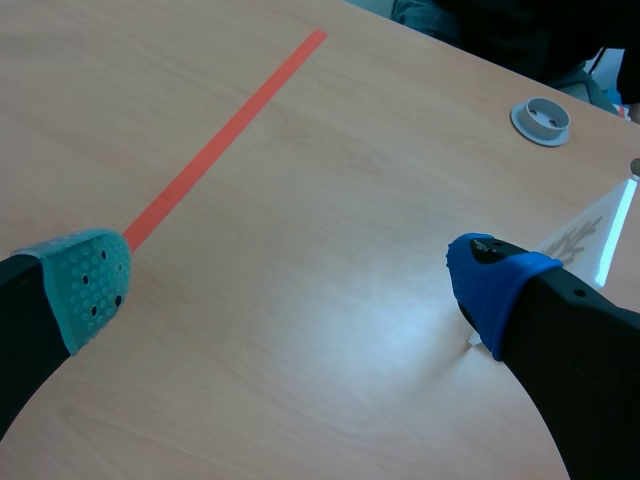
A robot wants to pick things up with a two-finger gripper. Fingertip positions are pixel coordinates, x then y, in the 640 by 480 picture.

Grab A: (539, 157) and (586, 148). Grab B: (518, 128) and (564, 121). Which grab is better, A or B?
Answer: B

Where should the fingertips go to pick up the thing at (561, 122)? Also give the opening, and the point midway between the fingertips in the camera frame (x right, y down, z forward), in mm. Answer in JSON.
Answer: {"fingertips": [[508, 102], [567, 139]], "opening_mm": 90, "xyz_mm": [282, -157, 517]}

